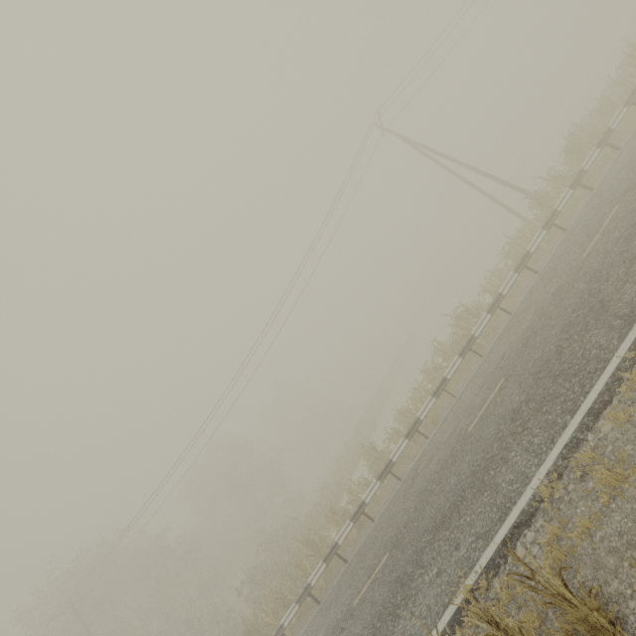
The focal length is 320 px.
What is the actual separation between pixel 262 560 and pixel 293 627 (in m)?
15.4

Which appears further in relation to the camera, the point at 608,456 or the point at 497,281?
the point at 497,281

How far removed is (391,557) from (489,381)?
5763 millimetres

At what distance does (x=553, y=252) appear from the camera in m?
12.3

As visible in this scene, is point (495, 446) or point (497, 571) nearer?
point (497, 571)

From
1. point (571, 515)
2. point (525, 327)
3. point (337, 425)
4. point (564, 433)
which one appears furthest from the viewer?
point (337, 425)

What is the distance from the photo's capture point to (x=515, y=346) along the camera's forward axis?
9.62 meters

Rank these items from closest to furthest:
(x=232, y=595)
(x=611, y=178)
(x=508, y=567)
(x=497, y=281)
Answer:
(x=508, y=567), (x=611, y=178), (x=497, y=281), (x=232, y=595)

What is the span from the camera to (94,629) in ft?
89.9

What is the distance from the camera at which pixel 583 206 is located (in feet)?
40.3

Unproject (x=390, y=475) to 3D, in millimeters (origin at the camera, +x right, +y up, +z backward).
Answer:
(3476, -7600, -15344)

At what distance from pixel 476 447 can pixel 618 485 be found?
3904mm

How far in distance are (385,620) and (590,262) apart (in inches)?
390

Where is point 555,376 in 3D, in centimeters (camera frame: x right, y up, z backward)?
(496, -122, -665)

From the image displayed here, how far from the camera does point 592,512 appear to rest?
411 cm

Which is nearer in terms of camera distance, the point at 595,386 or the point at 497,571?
the point at 497,571

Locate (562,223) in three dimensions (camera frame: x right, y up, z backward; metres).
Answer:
(10.96, 4.25, -14.23)

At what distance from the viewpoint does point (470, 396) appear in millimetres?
10734

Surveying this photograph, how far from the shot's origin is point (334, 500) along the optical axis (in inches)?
972

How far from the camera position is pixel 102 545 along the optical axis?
31516 mm

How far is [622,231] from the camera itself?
772cm
